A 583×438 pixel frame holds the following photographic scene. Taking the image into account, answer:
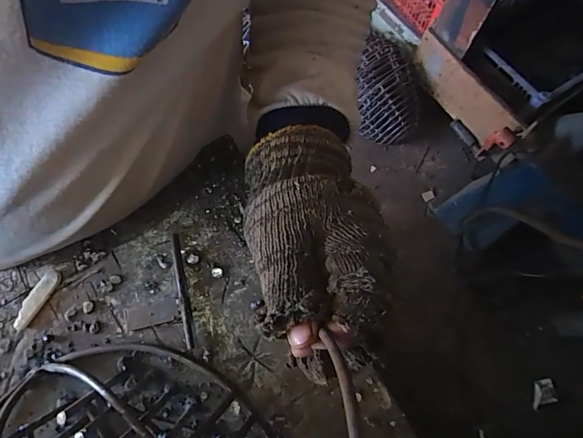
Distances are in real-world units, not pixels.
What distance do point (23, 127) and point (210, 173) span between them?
0.451 ft

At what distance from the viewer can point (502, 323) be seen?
128.7 cm

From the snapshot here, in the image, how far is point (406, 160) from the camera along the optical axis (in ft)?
4.20

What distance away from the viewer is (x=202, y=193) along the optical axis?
1.020 feet

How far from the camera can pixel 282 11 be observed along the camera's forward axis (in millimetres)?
283

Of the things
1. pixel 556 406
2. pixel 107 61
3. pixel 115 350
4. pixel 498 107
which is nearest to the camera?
pixel 107 61

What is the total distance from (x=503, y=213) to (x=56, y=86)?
39.46 inches

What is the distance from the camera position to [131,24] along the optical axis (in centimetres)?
17.2

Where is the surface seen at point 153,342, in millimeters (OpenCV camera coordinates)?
(-103, 91, 291)

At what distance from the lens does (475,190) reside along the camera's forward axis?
1.06 meters

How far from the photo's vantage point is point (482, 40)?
1080mm

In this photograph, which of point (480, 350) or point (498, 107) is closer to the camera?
point (498, 107)

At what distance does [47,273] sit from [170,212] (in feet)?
0.34

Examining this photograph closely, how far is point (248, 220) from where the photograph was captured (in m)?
0.24

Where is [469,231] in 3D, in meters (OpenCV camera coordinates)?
(0.507, 0.036, 1.115)

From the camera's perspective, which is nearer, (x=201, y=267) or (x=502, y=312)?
(x=201, y=267)

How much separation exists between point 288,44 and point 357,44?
5.7 centimetres

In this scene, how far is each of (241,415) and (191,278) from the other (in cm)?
10.4

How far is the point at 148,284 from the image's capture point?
30.0 centimetres

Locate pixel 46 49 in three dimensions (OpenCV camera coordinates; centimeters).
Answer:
(-10.6, -7.3, 16.9)

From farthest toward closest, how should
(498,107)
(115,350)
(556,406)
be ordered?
(556,406) → (498,107) → (115,350)

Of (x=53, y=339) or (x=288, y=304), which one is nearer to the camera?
(x=288, y=304)

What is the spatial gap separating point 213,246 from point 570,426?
1326 millimetres
